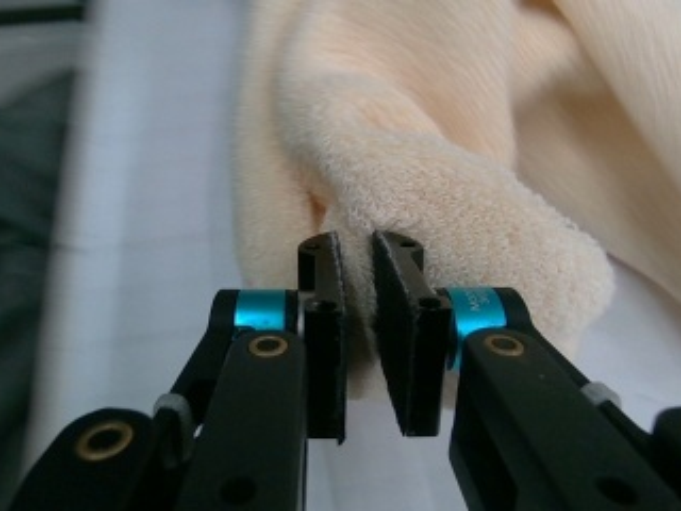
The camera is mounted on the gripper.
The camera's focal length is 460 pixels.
Need to know the nearer one: the spot at pixel 552,228 or the spot at pixel 162,282.
the spot at pixel 552,228
depth from camera for the spot at pixel 345,471
(in cm)
14.2 centimetres
Compute the depth of the spot at pixel 267,139 in camera coordinates. (in cm)
14.6 centimetres
